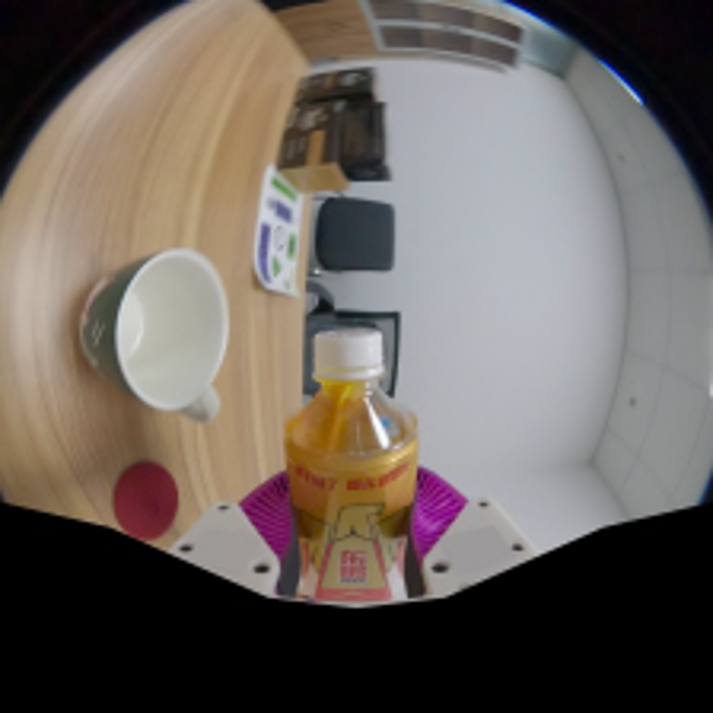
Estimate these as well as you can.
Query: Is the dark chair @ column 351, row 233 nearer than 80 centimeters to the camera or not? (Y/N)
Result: N
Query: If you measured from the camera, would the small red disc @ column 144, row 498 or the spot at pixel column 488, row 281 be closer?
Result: The small red disc @ column 144, row 498
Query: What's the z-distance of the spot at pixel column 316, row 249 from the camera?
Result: 128 centimeters
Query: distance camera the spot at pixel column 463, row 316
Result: 153 centimeters
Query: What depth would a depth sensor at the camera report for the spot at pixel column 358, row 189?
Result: 149 centimeters
